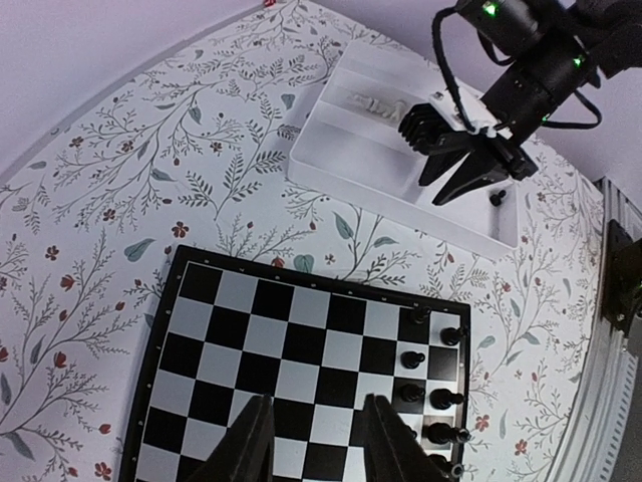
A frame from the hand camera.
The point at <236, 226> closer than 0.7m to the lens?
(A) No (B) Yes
B
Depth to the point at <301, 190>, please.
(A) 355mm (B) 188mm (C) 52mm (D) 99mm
A
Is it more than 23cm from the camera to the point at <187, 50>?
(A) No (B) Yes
B
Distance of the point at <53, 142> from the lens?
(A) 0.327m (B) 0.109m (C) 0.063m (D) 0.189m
A
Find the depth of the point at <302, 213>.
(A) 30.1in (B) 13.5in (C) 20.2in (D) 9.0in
B
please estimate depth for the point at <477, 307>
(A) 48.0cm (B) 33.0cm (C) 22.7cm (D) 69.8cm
B
